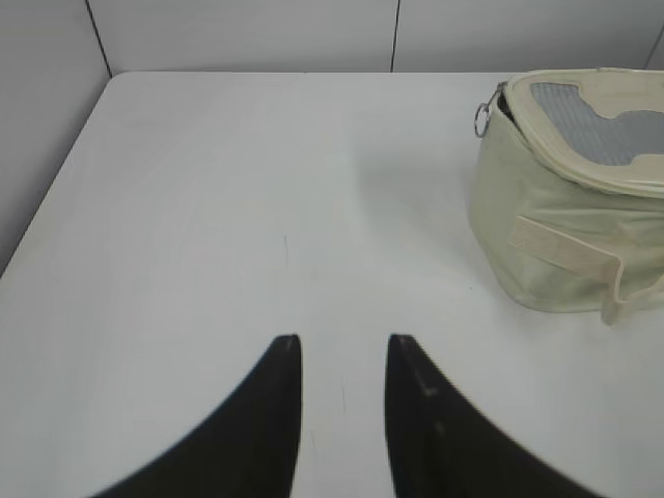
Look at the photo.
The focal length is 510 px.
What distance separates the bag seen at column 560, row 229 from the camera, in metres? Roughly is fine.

I'd say 0.34 metres.

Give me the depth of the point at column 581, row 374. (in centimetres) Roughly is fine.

Close to 37 centimetres.

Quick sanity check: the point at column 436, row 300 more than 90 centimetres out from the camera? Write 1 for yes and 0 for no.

0

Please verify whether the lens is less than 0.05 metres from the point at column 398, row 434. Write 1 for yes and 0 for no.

0

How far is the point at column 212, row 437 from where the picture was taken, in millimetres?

Maybe 77 millimetres.

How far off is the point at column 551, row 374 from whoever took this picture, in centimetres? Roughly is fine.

37 centimetres or so.

